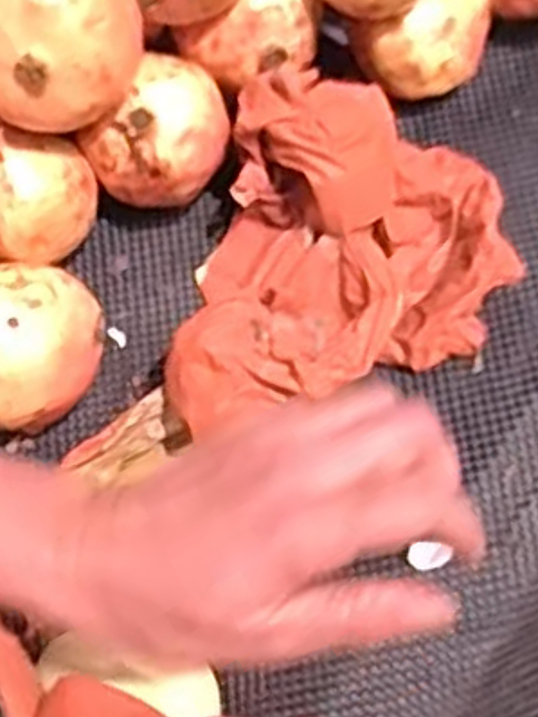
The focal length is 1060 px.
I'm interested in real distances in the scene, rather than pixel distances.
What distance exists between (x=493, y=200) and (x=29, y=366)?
10.26 inches

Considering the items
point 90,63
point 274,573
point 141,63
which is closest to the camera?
point 274,573

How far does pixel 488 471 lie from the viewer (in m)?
0.581

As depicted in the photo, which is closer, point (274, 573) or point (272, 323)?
point (274, 573)

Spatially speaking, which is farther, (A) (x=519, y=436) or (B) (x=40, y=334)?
(A) (x=519, y=436)

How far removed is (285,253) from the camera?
58.4cm

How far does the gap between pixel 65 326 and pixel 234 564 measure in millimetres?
232

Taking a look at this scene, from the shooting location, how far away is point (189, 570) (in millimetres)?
335

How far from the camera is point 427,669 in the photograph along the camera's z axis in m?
0.555

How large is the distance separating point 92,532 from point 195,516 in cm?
3.6

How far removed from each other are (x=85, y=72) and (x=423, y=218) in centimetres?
20.1

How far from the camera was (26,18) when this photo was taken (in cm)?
47.2

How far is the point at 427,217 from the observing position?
1.901 ft

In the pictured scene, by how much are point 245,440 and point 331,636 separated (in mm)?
67

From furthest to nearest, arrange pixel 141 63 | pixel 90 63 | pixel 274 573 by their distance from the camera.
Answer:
pixel 141 63 → pixel 90 63 → pixel 274 573

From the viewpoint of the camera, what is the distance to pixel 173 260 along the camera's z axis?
62.0 cm

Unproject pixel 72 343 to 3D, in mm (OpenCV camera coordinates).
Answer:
(-100, -8, 534)

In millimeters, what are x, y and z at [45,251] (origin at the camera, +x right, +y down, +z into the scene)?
(-119, -57, 557)

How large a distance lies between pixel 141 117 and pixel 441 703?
0.331 meters

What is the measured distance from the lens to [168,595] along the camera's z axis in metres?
0.335

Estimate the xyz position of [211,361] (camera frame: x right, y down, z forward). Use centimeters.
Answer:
(-2.8, 0.1, 50.8)

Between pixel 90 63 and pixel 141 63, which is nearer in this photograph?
pixel 90 63

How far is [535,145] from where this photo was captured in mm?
645
